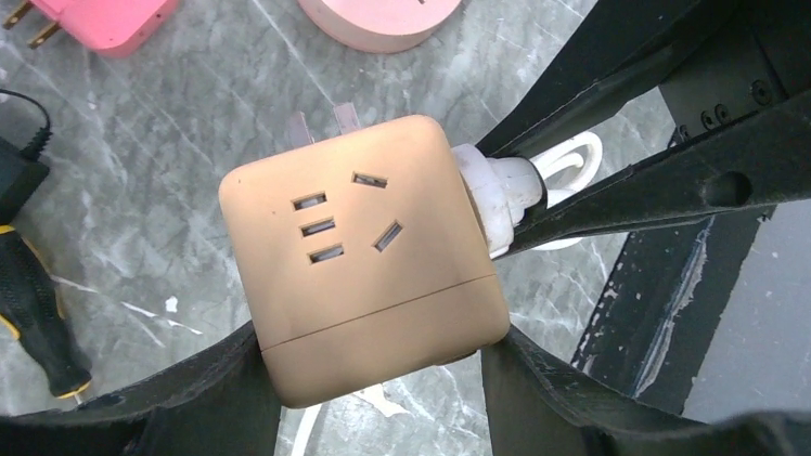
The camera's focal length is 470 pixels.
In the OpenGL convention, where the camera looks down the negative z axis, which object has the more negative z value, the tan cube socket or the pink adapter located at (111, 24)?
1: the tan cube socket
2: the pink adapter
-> 2: the pink adapter
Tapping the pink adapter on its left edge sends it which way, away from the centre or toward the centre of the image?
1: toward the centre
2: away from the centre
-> 1: toward the centre
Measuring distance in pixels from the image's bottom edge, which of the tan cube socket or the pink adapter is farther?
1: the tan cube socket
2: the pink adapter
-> 2: the pink adapter
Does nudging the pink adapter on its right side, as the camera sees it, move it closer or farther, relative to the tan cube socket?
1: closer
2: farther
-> 2: farther
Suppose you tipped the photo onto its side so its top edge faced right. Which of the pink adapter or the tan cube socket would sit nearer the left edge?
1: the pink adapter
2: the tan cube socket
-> 2: the tan cube socket
